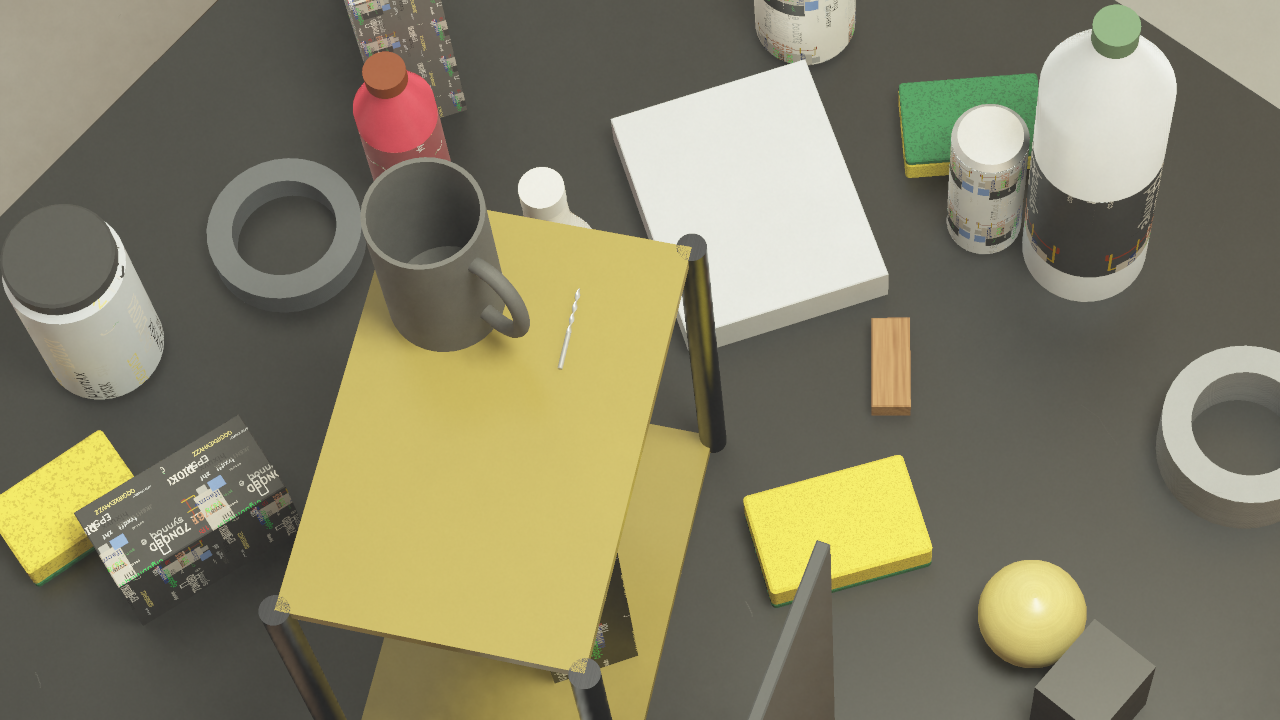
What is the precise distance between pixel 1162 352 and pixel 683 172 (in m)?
0.36

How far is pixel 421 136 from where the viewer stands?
7.121 feet

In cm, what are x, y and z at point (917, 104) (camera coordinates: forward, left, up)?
(224.5, -20.0, 18.4)

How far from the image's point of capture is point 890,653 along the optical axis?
2.10 metres

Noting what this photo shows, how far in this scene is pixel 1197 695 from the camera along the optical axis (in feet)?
6.82

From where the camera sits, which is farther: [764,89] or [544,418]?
[764,89]

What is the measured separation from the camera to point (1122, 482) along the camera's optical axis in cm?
214.5

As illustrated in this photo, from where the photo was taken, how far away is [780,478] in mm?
2162

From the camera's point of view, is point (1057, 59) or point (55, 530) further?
point (55, 530)

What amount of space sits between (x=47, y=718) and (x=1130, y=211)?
810mm

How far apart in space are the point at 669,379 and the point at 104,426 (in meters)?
0.40

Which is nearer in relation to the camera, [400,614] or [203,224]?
[400,614]

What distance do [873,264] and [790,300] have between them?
2.53 inches

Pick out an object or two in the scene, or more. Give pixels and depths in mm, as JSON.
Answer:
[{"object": "ball", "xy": [1031, 613], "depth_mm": 2037}]

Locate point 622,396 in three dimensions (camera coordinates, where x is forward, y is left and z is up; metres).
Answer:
(1.860, 0.010, -0.022)

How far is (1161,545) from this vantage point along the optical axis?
6.970 feet

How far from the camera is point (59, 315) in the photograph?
2095mm

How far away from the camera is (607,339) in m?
1.88
